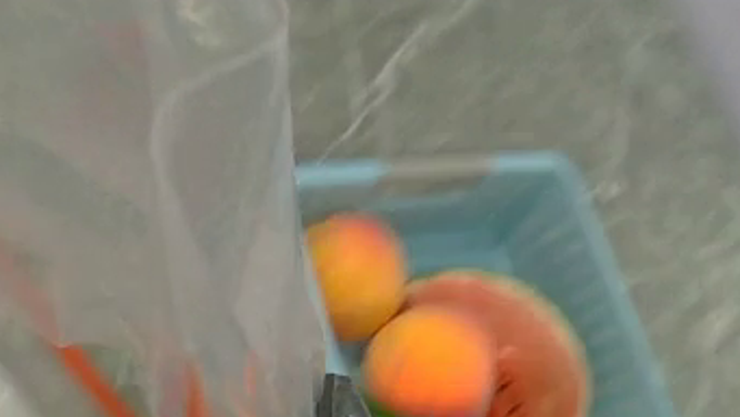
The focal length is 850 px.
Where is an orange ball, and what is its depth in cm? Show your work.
Location: (430, 361)
Endpoints: (380, 332), (489, 403)
Apparent size = √((489 - 380)² + (403 - 332)²) = 130 px
Physical size ≈ 7.1 cm
Depth = focal length × physical size / apparent size = 850 × 7.1 / 130 = 46.4 cm
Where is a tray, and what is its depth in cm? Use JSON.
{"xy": [513, 213], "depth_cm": 57.1}
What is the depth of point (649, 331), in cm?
64.1
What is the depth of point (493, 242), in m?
0.59
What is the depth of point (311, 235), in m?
0.47
